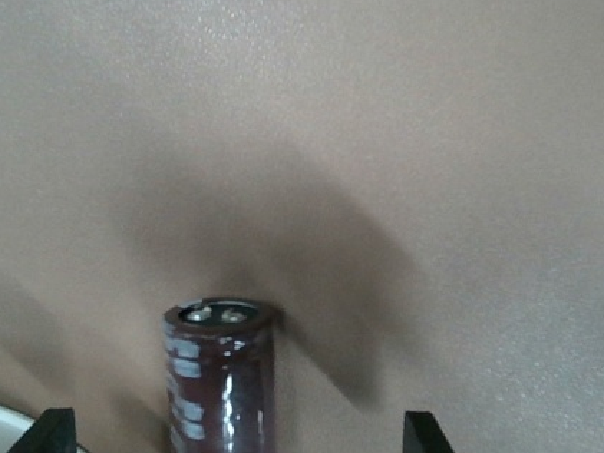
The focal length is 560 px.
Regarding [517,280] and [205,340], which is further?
[517,280]

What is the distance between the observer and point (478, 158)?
0.504ft

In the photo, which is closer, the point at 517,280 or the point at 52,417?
the point at 52,417

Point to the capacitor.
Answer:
(223, 425)

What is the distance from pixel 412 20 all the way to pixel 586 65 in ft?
0.15

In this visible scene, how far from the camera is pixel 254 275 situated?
0.16 metres

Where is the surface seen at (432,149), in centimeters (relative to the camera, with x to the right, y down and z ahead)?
(3.5, -2.1, 15.3)

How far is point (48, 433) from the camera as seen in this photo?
0.13 m

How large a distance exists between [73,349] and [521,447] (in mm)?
139

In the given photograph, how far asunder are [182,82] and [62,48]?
35 millimetres

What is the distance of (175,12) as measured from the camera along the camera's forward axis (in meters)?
0.15

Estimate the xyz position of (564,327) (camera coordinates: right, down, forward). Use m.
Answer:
(0.075, 0.029, 0.162)

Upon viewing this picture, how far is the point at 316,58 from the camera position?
0.15m

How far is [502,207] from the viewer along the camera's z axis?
0.16 metres

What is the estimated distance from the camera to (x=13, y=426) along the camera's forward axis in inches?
6.40

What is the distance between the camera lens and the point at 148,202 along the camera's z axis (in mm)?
157

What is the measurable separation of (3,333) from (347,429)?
0.11 metres
